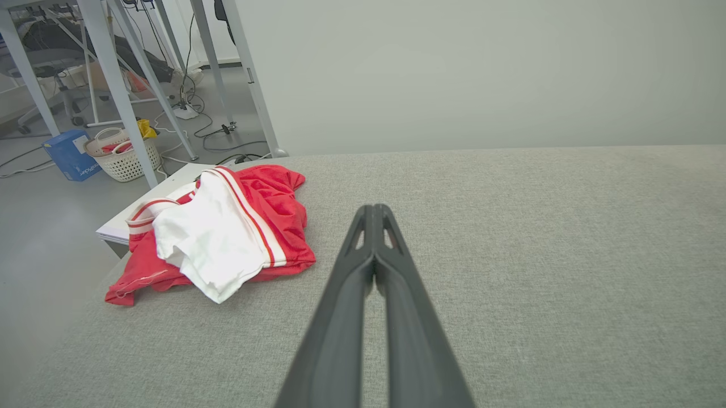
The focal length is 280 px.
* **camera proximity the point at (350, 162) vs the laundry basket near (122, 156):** point at (350, 162)
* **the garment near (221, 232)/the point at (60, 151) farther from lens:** point at (60, 151)
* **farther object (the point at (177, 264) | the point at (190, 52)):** point at (190, 52)
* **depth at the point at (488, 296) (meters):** 0.235
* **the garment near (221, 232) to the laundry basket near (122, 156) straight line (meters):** 1.233
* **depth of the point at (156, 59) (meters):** 1.911
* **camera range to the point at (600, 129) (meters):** 0.599
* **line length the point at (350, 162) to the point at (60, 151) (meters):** 1.492
